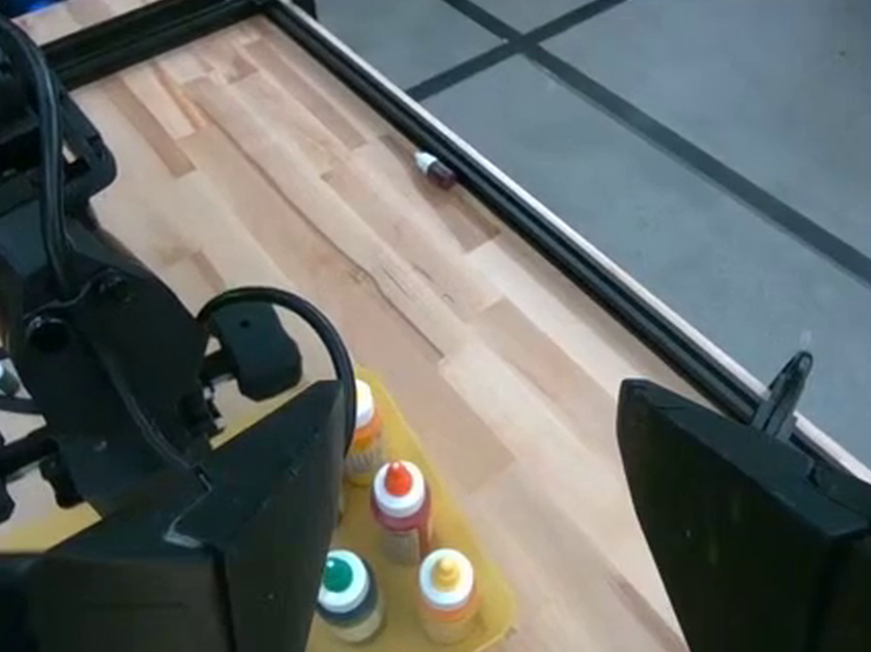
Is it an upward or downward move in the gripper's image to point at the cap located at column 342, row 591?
The gripper should go down.
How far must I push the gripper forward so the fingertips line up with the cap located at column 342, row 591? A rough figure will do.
That'd be 16 cm.
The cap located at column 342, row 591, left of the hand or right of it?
Looks like left.
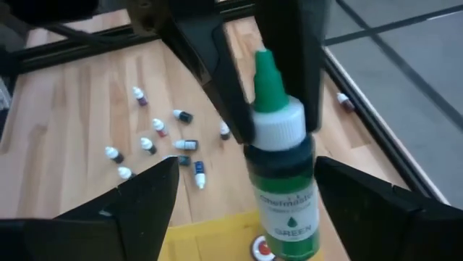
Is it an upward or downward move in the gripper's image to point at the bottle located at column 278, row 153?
The gripper should go up.
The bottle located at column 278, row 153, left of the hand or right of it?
Looks like right.
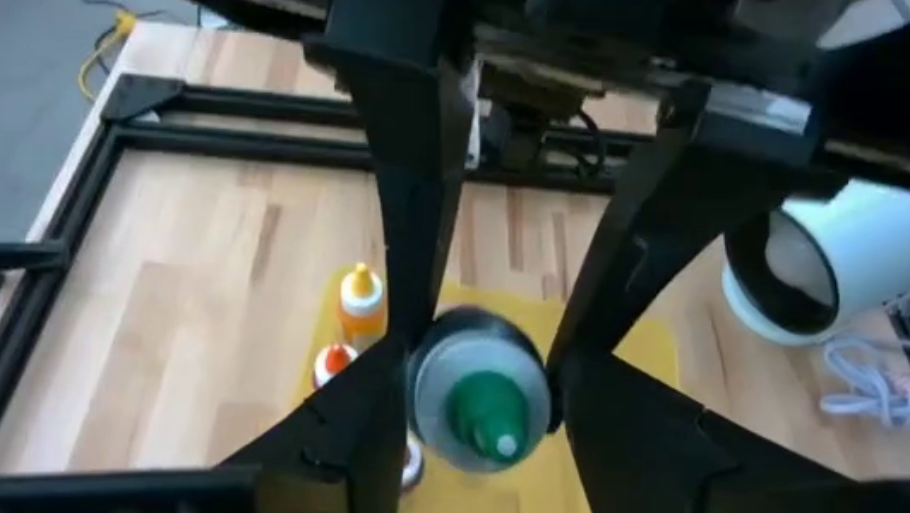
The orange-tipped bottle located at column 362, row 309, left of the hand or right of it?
Looks like left.
